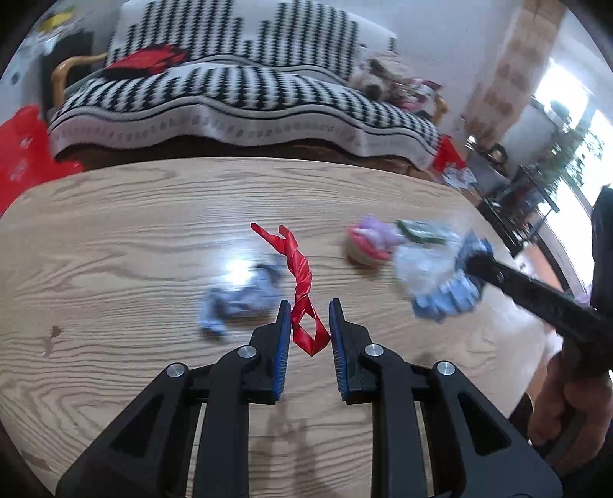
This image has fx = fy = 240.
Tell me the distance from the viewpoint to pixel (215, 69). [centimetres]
The camera is 65 cm from pixel (215, 69).
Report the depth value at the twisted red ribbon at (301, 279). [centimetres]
Approximately 13 cm.
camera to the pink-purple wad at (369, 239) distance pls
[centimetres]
Its depth is about 27 cm.
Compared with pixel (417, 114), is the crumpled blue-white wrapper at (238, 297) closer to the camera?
Yes.
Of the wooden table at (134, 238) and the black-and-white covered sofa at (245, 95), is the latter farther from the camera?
Yes.
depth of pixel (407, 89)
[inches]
Approximately 34 in.
